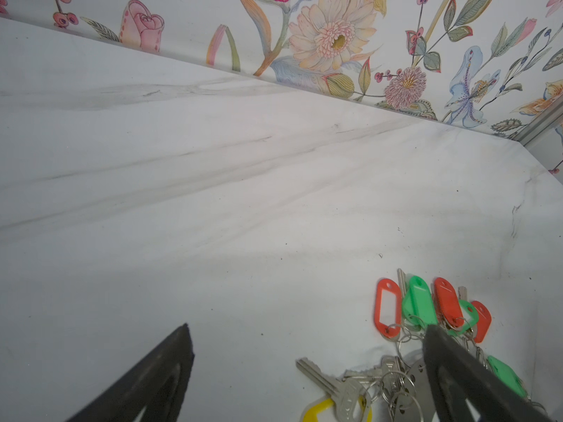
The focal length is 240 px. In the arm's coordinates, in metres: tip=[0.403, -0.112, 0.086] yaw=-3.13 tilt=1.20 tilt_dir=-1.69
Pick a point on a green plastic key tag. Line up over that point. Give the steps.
Green plastic key tag: at (416, 304)
Where the gripper would land: (264, 373)
Gap right in the image ≈ 0.130 m
Gap up in the image ≈ 0.053 m
Image right, in the arm's axes = (cos(yaw), sin(yaw)) = (cos(-3.13), sin(-3.13)) = (-1.000, -0.012)
Image up, in the arm's axes = (-sin(yaw), cos(yaw)) = (0.012, -1.000)
Move = gap right · image right + gap up · image up = 0.130 · (-1.000, -0.012) + 0.053 · (0.012, -1.000) = (-0.129, -0.055) m
New position = tip + move = (0.403, -0.112) + (-0.129, -0.055) = (0.274, -0.167) m
Length of the move = √((-0.129)² + (-0.055)²) = 0.140 m
Lined up already (within 0.02 m)? 0.140 ≥ 0.02, so no
